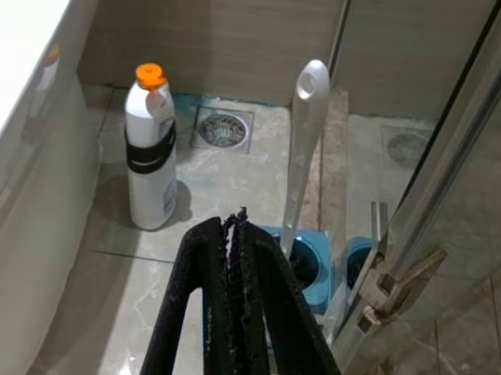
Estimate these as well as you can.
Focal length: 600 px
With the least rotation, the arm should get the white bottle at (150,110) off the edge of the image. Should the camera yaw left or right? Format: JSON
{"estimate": "right"}
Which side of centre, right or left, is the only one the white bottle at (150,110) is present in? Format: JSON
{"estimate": "left"}
